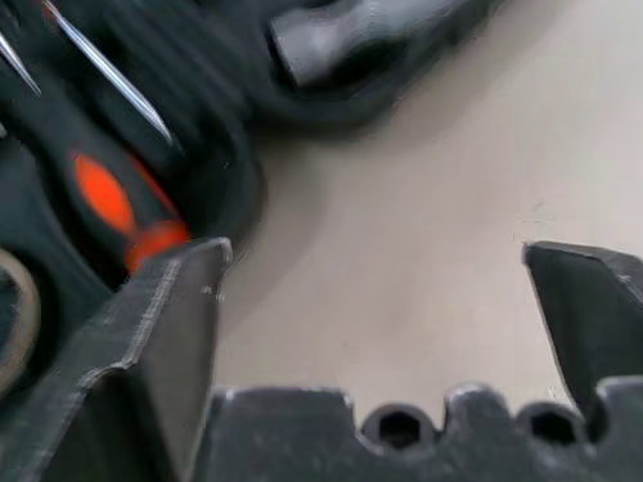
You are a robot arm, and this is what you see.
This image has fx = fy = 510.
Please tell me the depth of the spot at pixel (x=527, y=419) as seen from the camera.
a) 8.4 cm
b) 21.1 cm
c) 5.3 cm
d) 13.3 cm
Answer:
c)
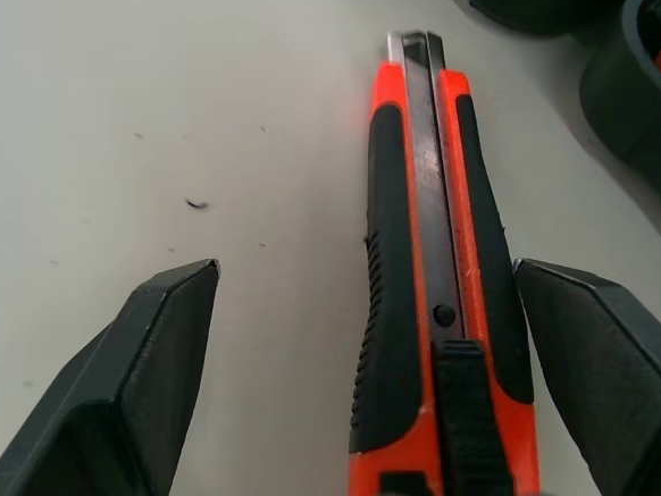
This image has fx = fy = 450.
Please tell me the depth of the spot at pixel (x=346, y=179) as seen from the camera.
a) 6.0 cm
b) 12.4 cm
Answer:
b)
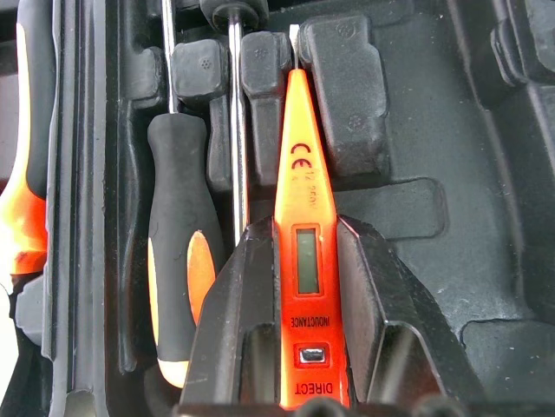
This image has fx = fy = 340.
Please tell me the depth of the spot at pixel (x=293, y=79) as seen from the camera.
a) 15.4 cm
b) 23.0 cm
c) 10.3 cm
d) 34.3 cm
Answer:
c)
